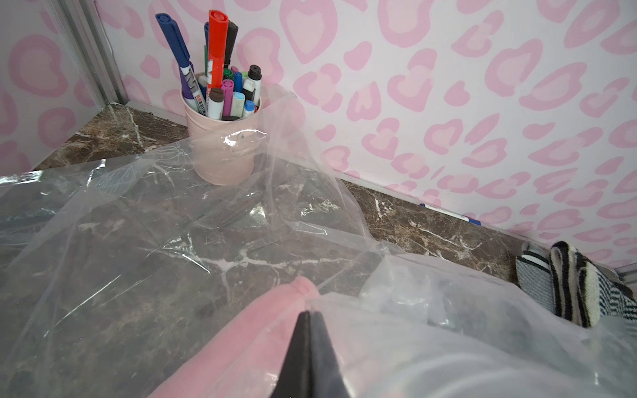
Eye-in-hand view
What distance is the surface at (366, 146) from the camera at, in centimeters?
Roughly 40.8 cm.

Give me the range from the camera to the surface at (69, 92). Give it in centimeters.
Roughly 33.3 cm.

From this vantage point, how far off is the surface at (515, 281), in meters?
Roughly 0.421 m.

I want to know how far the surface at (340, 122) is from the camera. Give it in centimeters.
Roughly 38.0 cm.

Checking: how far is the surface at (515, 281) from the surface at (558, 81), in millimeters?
Roughly 325 mm.

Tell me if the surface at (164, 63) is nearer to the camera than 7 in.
No.

